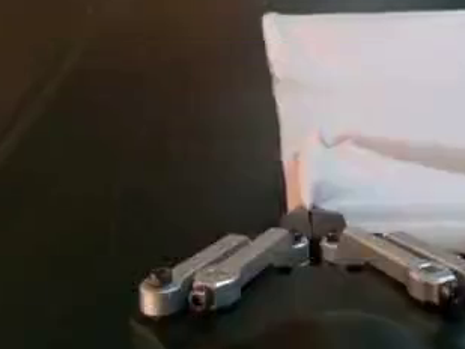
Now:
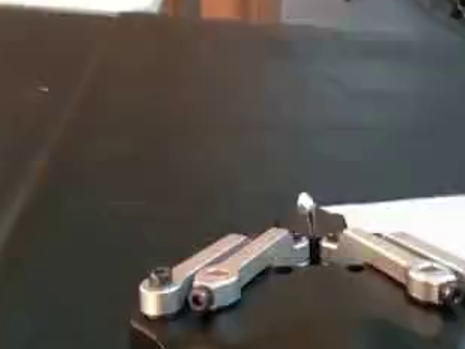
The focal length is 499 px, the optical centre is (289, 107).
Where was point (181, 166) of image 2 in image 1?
[172, 27]
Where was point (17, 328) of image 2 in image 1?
[92, 77]
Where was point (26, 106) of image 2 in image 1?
[80, 13]
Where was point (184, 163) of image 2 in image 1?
[173, 26]
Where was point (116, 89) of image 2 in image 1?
[132, 4]
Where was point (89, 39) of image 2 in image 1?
out of view
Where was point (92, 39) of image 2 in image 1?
out of view
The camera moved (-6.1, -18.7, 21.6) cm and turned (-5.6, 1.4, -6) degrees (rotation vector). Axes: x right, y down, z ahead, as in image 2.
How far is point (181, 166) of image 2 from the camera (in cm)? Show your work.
Same point in image 1: (172, 27)
Lens distortion: small
Without the rotation = (172, 27) rotated by (5.6, -1.4, 6) degrees = (168, -37)
Disparity in y = -37 − 166 = -203 px
Pixels from centre = -37 − 107 = -144 px
Depth = (focal length × move down − pixels from centre × move ahead) ÷ disparity = (499 × (-18.7) − (-144) × 21.6) ÷ (-203) = (-9331.3 − (-3110.4)) ÷ (-203) = -6220.9 ÷ (-203) = 30.6 cm
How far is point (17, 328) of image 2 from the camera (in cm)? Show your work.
Same point in image 1: (92, 77)
Lens distortion: small
Without the rotation = (92, 77) rotated by (5.6, -1.4, 6) degrees = (82, 5)
Disparity in y = 5 − 328 = -323 px
Pixels from centre = 5 − 107 = -102 px
Depth = (focal length × move down − pixels from centre × move ahead) ÷ disparity = (499 × (-18.7) − (-102) × 21.6) ÷ (-323) = (-9331.3 − (-2203.2)) ÷ (-323) = -7128.1 ÷ (-323) = 22.1 cm
